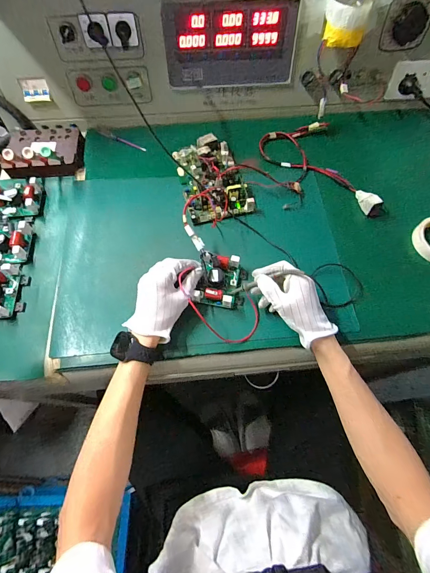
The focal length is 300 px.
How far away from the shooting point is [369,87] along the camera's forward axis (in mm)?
653

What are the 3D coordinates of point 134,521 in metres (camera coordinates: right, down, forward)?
(-0.238, 0.696, 0.899)

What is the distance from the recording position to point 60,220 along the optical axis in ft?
1.896

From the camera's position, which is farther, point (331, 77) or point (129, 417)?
point (331, 77)

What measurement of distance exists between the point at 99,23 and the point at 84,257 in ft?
1.393

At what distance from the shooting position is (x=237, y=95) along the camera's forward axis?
0.659 meters

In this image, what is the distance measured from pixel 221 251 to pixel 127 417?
30.7 cm

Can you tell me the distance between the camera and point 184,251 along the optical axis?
0.538 m

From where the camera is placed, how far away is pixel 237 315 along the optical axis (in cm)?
50.1

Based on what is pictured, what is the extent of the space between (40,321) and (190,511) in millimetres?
415

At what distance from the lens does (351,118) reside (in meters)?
0.746

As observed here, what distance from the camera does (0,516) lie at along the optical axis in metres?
0.732

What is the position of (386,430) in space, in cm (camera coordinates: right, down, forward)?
(22.9, 19.2, 39.7)

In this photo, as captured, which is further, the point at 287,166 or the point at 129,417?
the point at 287,166

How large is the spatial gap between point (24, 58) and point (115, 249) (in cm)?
42.2

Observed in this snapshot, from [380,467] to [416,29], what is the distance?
2.647ft

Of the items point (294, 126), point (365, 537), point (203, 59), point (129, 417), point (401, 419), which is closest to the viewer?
point (129, 417)

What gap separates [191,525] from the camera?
1.687 feet

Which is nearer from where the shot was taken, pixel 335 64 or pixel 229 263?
pixel 229 263

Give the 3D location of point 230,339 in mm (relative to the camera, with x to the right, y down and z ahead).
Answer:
(25, 86, 487)

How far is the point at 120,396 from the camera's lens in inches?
15.98

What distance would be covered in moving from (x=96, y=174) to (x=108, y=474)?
1.781 ft

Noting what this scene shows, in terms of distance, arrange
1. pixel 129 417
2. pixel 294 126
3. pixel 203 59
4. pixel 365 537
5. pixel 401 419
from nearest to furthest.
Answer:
pixel 129 417 < pixel 365 537 < pixel 203 59 < pixel 294 126 < pixel 401 419
